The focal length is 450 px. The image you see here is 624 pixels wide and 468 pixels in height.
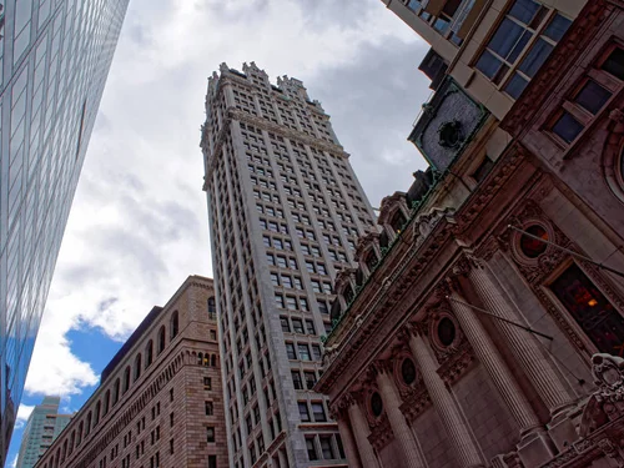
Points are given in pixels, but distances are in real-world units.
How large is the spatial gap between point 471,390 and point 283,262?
123 ft

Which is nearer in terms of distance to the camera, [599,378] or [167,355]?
[599,378]

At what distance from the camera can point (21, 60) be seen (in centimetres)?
1822

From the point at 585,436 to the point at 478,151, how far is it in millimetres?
16132

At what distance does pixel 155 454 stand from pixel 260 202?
38.7 metres

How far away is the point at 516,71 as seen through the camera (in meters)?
22.6

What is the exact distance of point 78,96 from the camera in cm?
3740

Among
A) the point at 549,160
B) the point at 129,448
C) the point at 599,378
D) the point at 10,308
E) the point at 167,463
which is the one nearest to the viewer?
the point at 599,378

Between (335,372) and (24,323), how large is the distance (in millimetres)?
23031

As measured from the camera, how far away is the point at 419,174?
33.8 metres

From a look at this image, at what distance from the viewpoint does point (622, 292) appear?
705 inches

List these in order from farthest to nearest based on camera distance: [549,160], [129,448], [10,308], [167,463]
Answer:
1. [129,448]
2. [167,463]
3. [10,308]
4. [549,160]

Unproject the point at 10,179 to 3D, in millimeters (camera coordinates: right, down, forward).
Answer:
(-12951, -2355, 19269)

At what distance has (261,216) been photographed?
64068 mm

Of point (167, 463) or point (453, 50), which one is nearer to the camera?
point (453, 50)

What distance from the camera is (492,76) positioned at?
79.1 ft

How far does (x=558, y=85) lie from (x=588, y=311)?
9909 mm

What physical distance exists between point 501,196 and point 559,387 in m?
9.57

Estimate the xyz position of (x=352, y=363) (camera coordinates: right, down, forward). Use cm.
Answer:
(298, 955, 3318)

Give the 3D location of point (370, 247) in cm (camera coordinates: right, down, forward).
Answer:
(481, 115, 3738)

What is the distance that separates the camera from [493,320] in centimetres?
2298

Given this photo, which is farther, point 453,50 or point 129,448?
point 129,448

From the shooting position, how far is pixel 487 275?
78.0 feet
